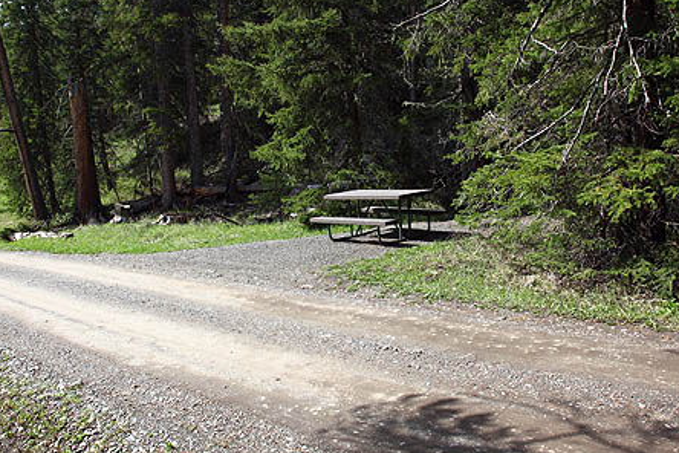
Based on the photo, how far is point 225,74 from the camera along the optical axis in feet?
52.6

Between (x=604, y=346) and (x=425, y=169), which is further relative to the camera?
(x=425, y=169)

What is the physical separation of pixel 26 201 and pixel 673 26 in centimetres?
2341

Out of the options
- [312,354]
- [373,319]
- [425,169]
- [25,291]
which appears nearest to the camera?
[312,354]

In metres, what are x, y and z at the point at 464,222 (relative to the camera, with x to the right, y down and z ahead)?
(1.96, -0.07, 8.16)

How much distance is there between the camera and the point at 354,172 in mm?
14932

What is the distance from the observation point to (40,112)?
2096 centimetres

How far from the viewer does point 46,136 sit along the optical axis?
21.4 metres

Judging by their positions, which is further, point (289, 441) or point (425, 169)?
point (425, 169)

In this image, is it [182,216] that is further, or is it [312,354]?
[182,216]

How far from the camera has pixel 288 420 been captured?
3.95 m

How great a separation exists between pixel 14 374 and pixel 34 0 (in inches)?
792

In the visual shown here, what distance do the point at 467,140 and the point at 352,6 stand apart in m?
7.17

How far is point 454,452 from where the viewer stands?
3.38 metres

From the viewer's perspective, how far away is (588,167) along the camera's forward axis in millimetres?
7205

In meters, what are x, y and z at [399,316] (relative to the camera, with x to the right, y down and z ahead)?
(0.75, 1.12, 6.48)

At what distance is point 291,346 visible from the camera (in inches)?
217

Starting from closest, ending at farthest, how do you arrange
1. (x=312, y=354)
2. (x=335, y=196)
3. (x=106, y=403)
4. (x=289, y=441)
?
(x=289, y=441), (x=106, y=403), (x=312, y=354), (x=335, y=196)

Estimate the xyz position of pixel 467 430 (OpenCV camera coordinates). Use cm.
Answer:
(88, 142, 363)

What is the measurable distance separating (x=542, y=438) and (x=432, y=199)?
43.5 feet

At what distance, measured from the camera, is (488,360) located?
4.89 meters

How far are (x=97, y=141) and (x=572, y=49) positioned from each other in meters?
21.8

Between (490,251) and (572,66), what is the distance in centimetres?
327
